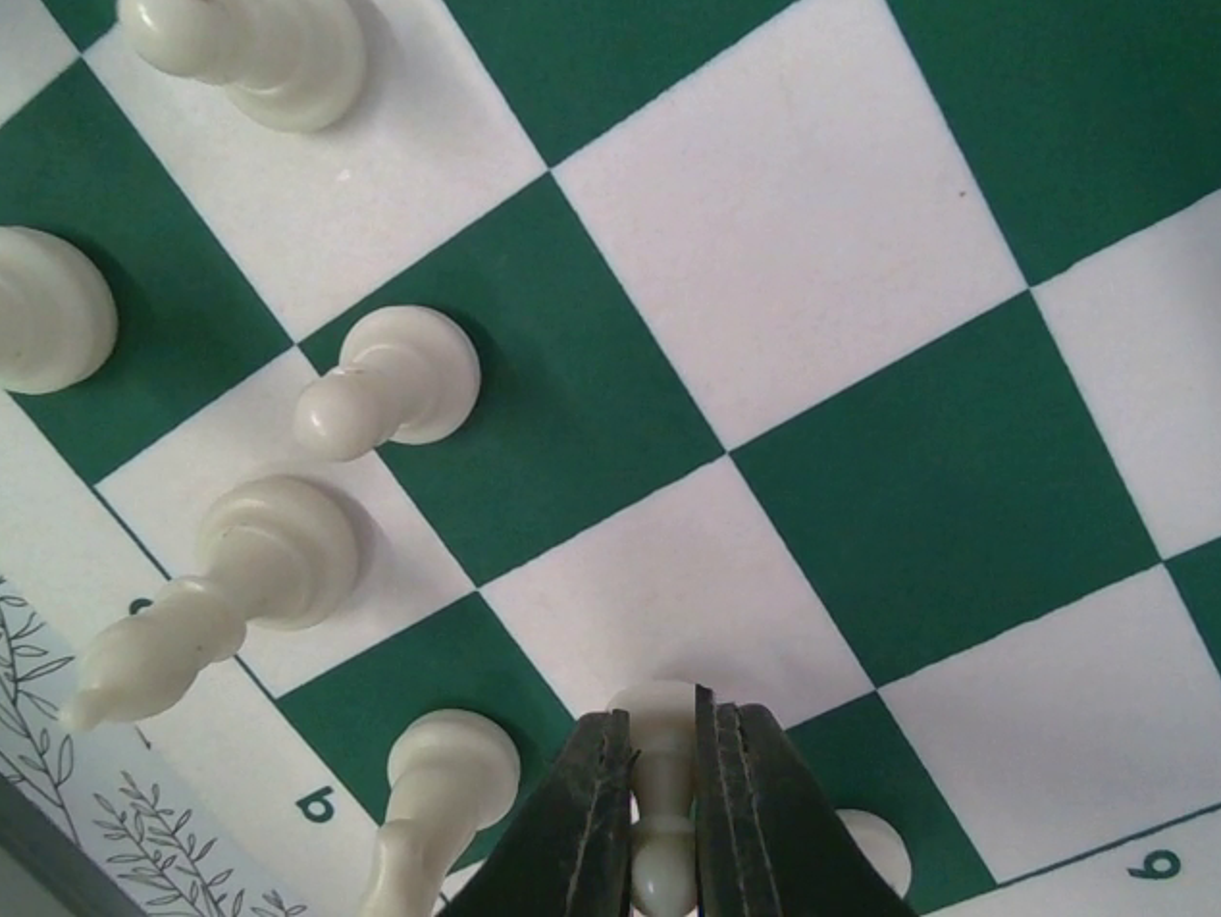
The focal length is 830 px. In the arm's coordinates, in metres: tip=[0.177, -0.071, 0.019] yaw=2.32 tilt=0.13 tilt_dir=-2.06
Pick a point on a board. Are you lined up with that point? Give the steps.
Board: at (960, 496)
Where the gripper would land: (677, 756)
Error right in the image ~ 0.032 m
Error up in the image ~ 0.027 m
Image right, in the arm's axes = (cos(yaw), sin(yaw)) = (cos(2.32), sin(2.32)) = (-0.681, 0.732)
Image up, in the arm's axes = (-sin(yaw), cos(yaw)) = (-0.732, -0.681)
Move = error right * image right + error up * image up = 0.032 * (-0.681, 0.732) + 0.027 * (-0.732, -0.681) = (-0.042, 0.005) m
Target = tip + move = (0.177, -0.071) + (-0.042, 0.005) = (0.135, -0.066) m
Length of the move = sqrt((-0.042)**2 + 0.005**2) = 0.042 m
Lined up (within 0.02 m)? 0.042 >= 0.02, so no
